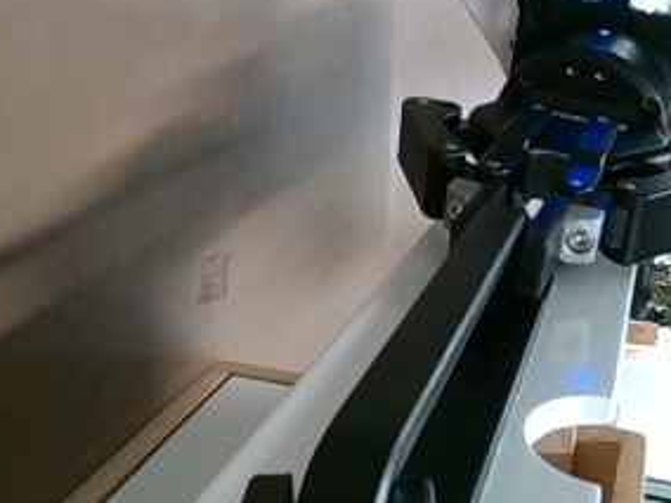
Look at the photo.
If you measured straight from the handle at 461,338 to point 150,419 with a ruler, what would you get?
[a] 25.4 cm
[b] 6.6 cm
[c] 50.0 cm
[d] 12.9 cm
a
How far is point 622,116 away from point 331,168?
[a] 16.8 cm
[b] 29.6 cm
b
Give the 3D distance separating point 34,461 and point 620,258.
[a] 21.7 cm
[b] 35.0 cm
a
Give me the depth of the handle at 461,338.
[a] 28.8 cm
[b] 43.7 cm
[c] 18.9 cm
[d] 12.5 cm
c
Would point 34,461 be more than 25 cm from the camera in this shot?
[a] Yes
[b] No
a
Which one is more in the foreground, point 620,258 or point 331,168?
[a] point 331,168
[b] point 620,258
b
is point 150,419 more distant from the lens than point 622,116
[a] Yes
[b] No
a
How far do you reckon point 523,131 is from point 272,135?
[a] 21.5 cm
[b] 43.3 cm
[c] 10.7 cm
a
